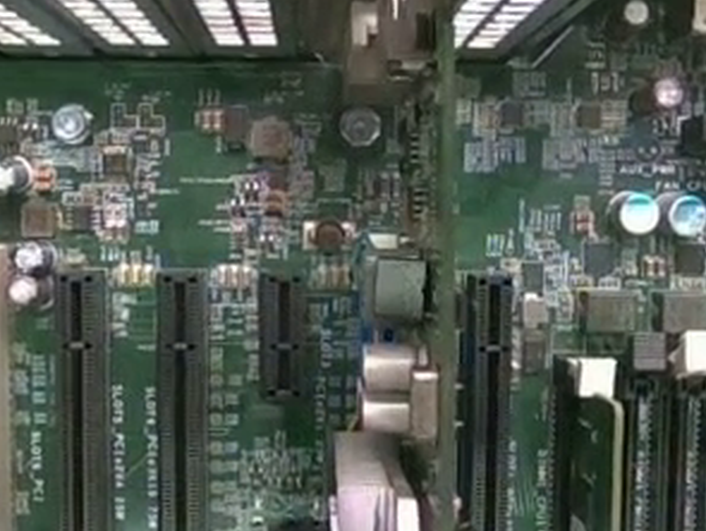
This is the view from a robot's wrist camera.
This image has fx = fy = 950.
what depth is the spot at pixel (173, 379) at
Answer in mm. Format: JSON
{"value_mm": 191}
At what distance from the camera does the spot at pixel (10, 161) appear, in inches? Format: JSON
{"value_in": 7.3}
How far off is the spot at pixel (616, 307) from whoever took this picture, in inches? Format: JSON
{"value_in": 7.5}
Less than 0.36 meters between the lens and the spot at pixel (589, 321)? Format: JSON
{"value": true}
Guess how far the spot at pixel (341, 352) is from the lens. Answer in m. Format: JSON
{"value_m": 0.194}
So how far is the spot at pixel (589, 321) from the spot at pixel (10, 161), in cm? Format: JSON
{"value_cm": 12.0}
